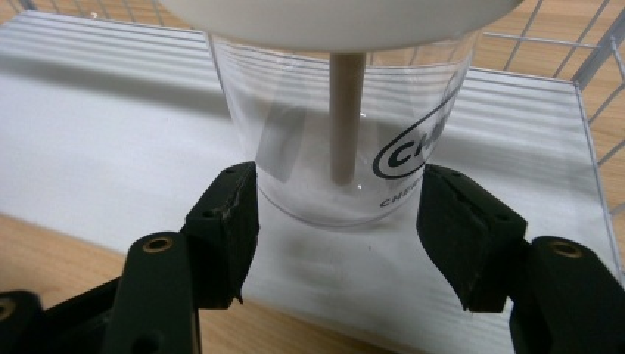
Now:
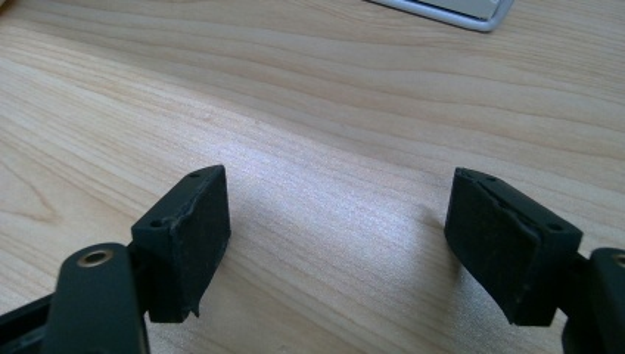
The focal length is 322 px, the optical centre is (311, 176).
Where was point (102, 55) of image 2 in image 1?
out of view
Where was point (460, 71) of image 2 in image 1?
out of view
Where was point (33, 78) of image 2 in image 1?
out of view
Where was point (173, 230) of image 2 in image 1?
on the gripper
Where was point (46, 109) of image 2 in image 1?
out of view
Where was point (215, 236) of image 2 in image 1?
on the gripper
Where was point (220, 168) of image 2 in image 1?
on the gripper
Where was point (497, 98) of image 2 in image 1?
out of view
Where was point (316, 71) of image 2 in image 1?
out of view
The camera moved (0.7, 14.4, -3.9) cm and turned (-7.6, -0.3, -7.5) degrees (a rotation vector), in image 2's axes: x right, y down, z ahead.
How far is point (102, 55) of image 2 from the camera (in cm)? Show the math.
Same point in image 1: out of view, so can't triangulate
Depth by eye ≈ 14.2 cm
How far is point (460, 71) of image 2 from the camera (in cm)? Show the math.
Same point in image 1: out of view, so can't triangulate
Depth by eye ≈ 13.9 cm
